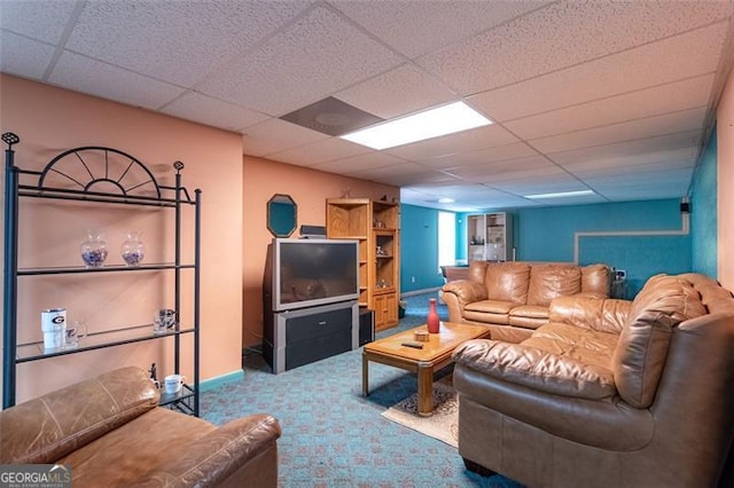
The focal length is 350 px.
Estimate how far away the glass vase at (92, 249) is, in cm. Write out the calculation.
Endpoints: (94, 231), (94, 267)
Physical size ≈ 21.8 cm
Size in pixels = 267 − 231 = 36 px
Depth = focal length × physical size ÷ size in pixels = 350 × 21.8 ÷ 36 = 211.9 cm
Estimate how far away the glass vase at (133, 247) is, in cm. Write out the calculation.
Endpoints: (133, 233), (133, 266)
Physical size ≈ 21.5 cm
Size in pixels = 266 − 233 = 33 px
Depth = focal length × physical size ÷ size in pixels = 350 × 21.5 ÷ 33 = 228.0 cm
